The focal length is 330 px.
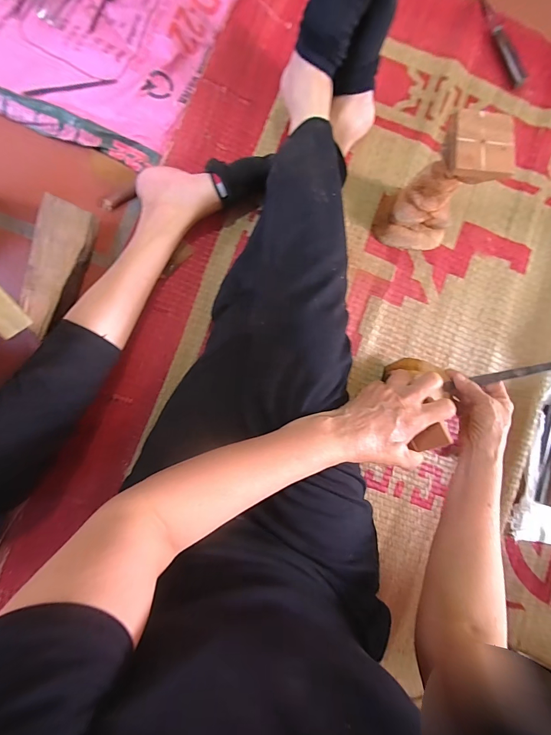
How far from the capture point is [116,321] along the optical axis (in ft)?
1.450

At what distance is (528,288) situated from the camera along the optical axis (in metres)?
0.585

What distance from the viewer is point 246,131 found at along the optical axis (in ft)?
1.757

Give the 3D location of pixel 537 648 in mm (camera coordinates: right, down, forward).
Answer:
(438, 471, 558)

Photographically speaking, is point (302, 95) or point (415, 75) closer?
point (302, 95)

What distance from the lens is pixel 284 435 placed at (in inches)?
13.36

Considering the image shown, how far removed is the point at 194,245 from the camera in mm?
528

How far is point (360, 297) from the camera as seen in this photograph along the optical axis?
556 mm

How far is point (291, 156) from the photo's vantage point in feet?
1.391

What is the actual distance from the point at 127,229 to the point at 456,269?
55.4cm

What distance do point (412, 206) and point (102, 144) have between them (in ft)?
1.584

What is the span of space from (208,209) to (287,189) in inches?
5.17

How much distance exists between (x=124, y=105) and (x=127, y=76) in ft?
0.146

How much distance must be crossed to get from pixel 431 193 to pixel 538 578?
660mm

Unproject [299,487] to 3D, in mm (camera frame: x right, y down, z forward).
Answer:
(27, 135, 374)

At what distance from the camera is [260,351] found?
1.251 ft

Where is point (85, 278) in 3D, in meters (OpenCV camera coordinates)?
(-0.289, -0.136, 0.508)

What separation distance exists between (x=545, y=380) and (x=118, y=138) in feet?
2.584

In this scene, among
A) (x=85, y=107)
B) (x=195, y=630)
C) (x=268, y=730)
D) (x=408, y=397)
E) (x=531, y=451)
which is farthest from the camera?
(x=531, y=451)

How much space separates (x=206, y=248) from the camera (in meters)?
0.532

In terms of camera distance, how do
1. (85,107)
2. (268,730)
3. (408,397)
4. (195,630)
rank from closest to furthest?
(268,730), (195,630), (408,397), (85,107)

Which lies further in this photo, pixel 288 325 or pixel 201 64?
pixel 201 64

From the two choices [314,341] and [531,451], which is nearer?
[314,341]
